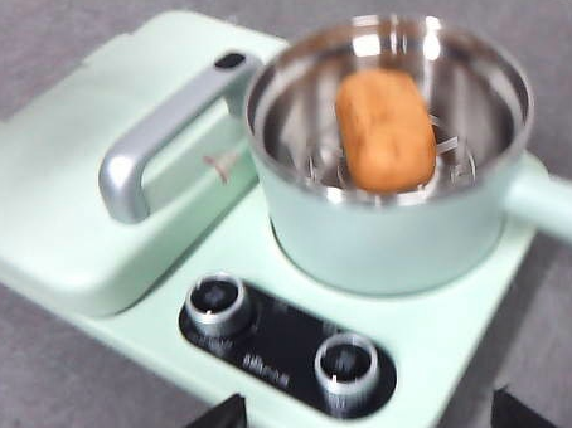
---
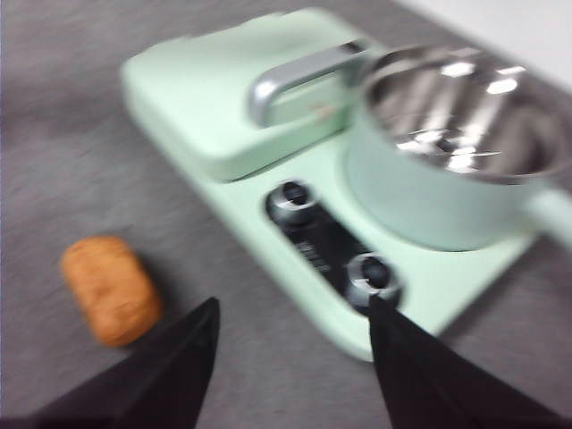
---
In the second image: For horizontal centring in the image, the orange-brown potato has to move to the right.
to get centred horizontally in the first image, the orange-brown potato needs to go left.
